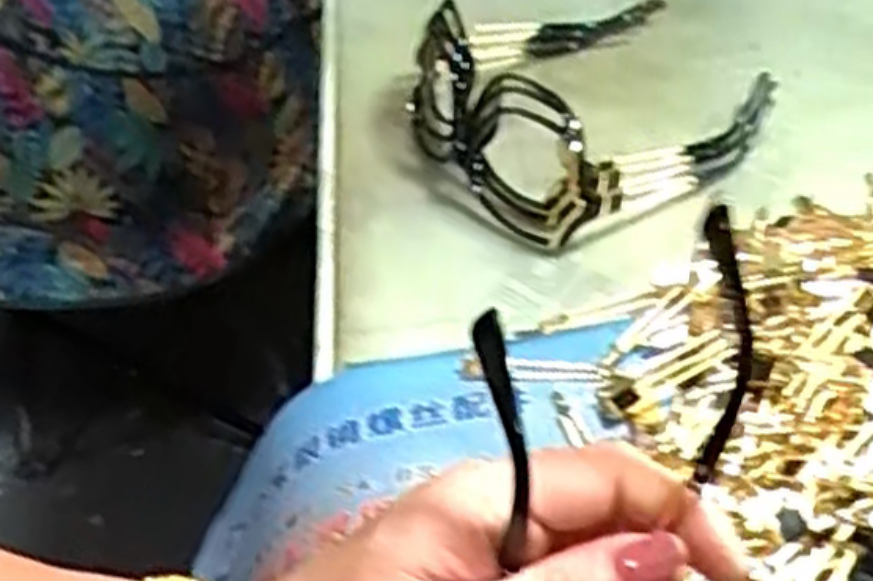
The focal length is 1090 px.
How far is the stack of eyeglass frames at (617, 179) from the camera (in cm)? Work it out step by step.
Opposite edges: (408, 100), (773, 100)
Real span ≈ 18.0 cm
Apparent span = 773 - 408 = 365 px
Distance = focal length · real span / apparent span = 1090 · 18.0 / 365 = 53.8 cm
